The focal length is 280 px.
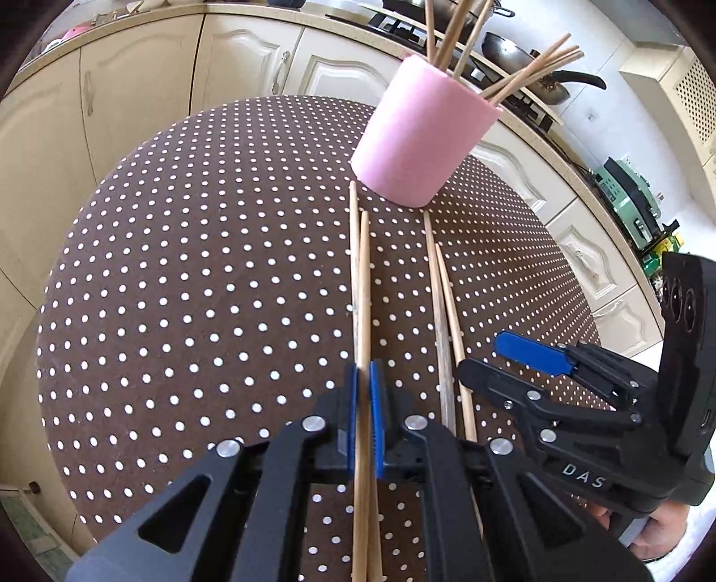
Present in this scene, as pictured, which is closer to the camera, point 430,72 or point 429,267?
point 430,72

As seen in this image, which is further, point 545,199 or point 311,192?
point 545,199

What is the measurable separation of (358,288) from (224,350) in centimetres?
7.8

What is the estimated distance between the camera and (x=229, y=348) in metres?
0.114

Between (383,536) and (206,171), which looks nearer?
(383,536)

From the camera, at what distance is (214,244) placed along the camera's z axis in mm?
134

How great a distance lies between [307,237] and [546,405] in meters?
0.157

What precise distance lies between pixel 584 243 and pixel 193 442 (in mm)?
895

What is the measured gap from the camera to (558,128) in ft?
2.491

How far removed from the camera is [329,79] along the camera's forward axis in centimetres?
54.1

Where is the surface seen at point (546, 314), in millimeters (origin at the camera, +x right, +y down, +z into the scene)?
(194, 16, 239)

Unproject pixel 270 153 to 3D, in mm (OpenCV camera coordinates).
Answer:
(-71, -115, 188)

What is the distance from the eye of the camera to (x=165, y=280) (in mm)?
114

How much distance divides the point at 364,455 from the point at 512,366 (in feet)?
0.453

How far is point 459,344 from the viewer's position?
163 mm

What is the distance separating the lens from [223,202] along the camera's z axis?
0.149 m

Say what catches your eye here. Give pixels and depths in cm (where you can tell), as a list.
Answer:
- green appliance [626, 192]
- brown polka-dot table [201, 291]: 12.0 cm
- pink cup [423, 147]: 16.4 cm

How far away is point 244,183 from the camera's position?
0.533ft
